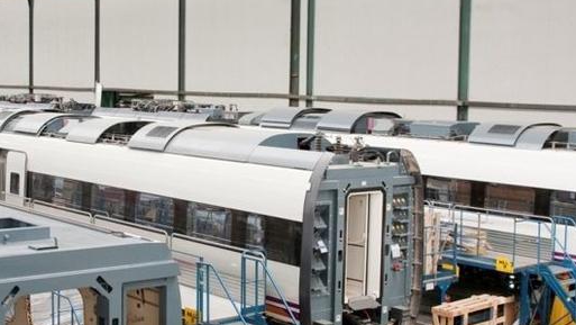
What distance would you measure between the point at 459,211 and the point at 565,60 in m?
5.28

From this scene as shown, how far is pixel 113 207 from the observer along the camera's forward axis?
16.9m

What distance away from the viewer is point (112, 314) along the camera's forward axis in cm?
682

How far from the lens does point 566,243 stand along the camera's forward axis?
1760 centimetres

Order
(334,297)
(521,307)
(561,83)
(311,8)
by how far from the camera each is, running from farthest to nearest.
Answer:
(311,8), (561,83), (521,307), (334,297)

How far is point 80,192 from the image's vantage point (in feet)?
58.1

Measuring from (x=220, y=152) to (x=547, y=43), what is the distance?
10.0 metres

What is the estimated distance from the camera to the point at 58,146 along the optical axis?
18498 mm

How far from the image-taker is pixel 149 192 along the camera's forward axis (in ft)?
53.0

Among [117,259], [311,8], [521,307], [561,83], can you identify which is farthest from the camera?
[311,8]

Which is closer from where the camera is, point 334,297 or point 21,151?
point 334,297

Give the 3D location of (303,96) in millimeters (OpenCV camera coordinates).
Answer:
(414, -1837, 27929)

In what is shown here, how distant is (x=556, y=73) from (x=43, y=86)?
22310mm

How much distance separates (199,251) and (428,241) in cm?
392

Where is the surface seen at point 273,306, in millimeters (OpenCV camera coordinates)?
(-218, 2073, 14357)

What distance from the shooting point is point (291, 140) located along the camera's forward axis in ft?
49.9

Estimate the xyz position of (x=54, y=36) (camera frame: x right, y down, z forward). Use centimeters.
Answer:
(-899, -484, 3790)

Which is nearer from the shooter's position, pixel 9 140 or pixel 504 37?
pixel 9 140

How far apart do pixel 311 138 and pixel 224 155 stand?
137cm

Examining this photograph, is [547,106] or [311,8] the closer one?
[547,106]

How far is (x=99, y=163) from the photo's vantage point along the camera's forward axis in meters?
17.3

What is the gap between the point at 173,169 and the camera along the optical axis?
51.8ft

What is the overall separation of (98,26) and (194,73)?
611 cm
